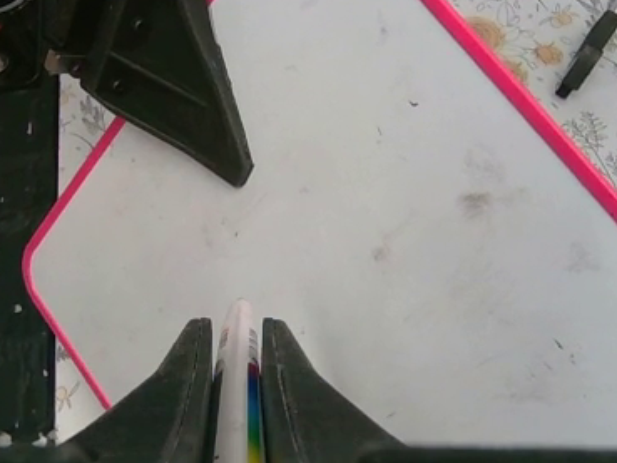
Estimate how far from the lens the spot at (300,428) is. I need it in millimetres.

87 mm.

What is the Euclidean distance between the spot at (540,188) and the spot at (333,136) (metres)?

0.079 m.

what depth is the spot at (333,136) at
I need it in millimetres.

263 mm.

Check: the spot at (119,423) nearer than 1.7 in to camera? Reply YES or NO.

NO.

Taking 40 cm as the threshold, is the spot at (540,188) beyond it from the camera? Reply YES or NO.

NO.

